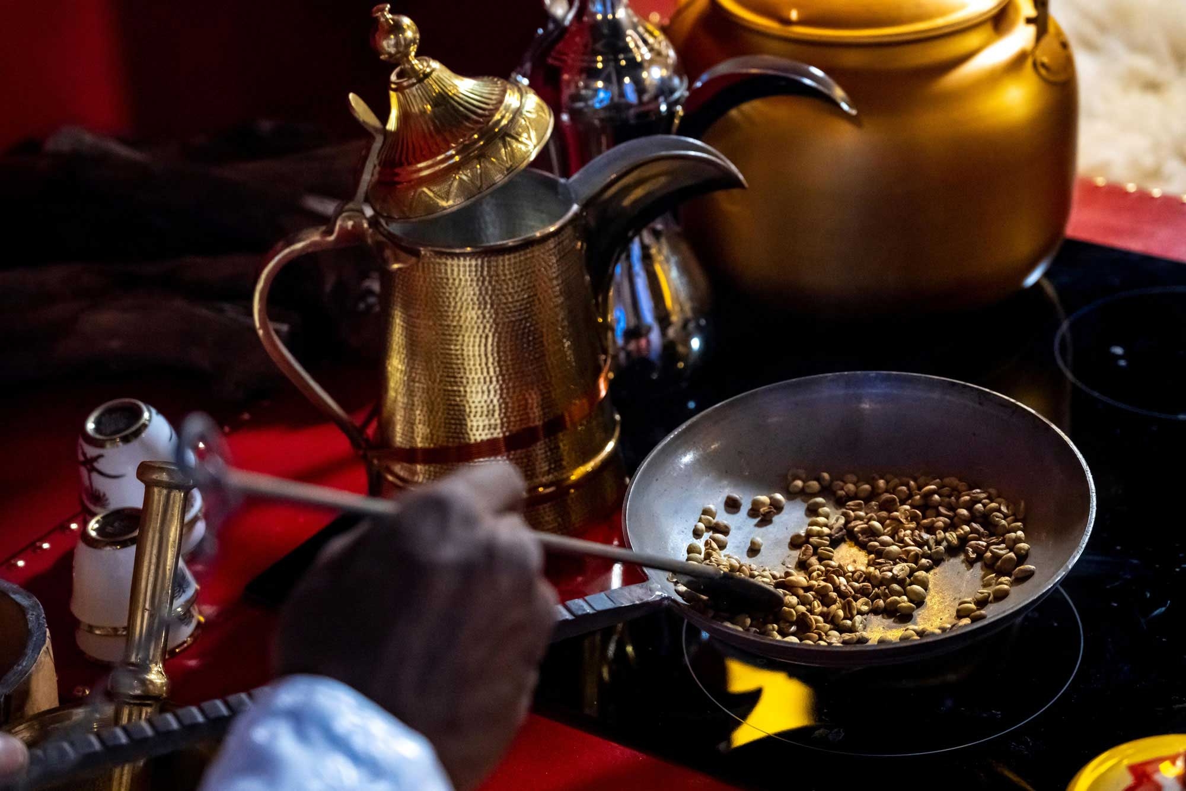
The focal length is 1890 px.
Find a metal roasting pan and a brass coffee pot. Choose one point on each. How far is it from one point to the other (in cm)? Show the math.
Metal roasting pan: pixel (864, 447), depth ≈ 96.6 cm
Brass coffee pot: pixel (488, 283), depth ≈ 90.0 cm
Difference across the image ≈ 20.5 cm
Depth difference = 96.6 − 90.0 = 6.6 cm
Straight-line distance = √(difference across the image² + depth difference²) = √(20.5² + 6.6²) = 21.5 cm
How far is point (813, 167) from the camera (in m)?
1.02
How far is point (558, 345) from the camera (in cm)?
93.0
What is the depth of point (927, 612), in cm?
87.5
